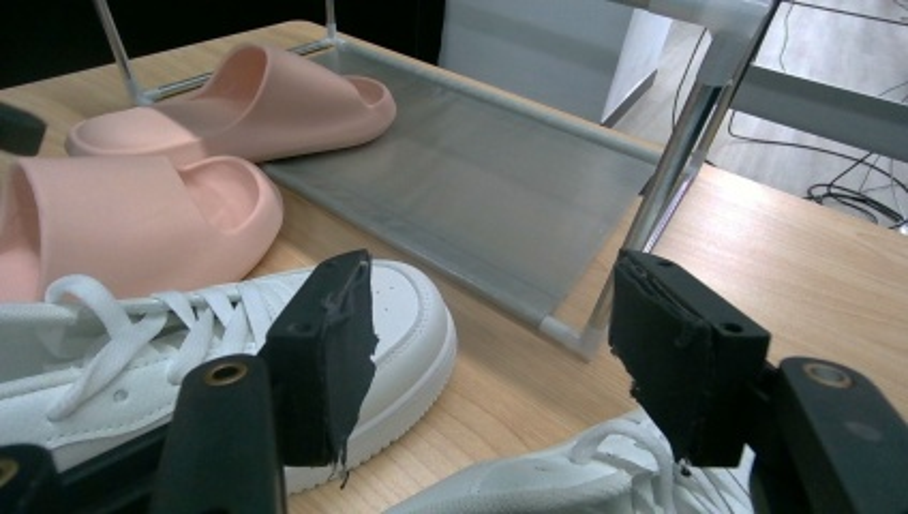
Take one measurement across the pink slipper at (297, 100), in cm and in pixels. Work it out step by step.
Physical span ~ 20.7 cm
Endpoints: (127, 110), (390, 96)
Span in pixels = sqrt((390 - 127)**2 + (110 - 96)**2) = 263 px
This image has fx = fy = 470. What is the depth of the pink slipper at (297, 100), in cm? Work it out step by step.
Distance = focal length * physical span / span in pixels = 470 * 20.7 / 263 = 37.0 cm
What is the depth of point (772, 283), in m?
0.337
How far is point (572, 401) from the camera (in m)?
0.254
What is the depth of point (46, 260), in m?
0.217
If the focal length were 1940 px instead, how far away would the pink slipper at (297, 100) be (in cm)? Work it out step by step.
Distance = focal length * physical span / span in pixels = 1940 * 20.7 / 263 = 152.7 cm
